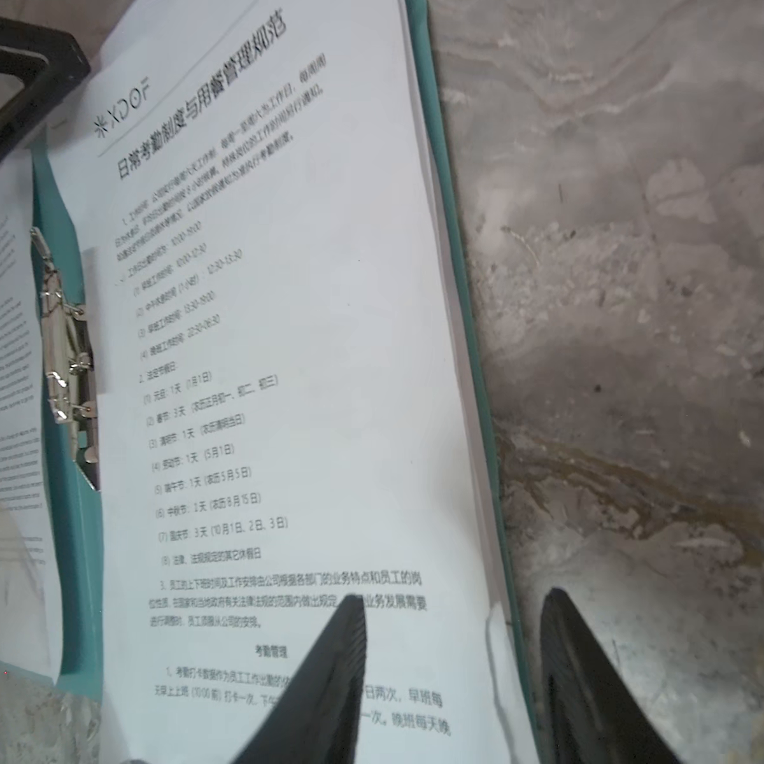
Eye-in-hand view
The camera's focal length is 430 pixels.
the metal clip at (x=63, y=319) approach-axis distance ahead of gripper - 155 millimeters
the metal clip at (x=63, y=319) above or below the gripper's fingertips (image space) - above
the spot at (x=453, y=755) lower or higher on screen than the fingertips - lower
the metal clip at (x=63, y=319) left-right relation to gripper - left
